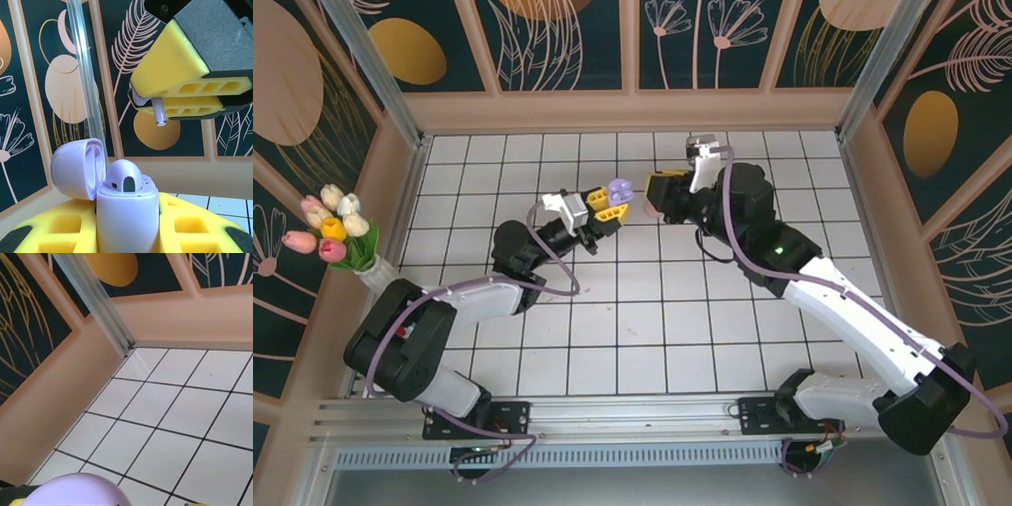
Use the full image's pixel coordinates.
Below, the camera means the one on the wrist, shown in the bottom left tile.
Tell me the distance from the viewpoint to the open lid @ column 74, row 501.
5.4 inches.
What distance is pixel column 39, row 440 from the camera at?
31.3 inches.
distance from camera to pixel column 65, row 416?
32.0 inches.
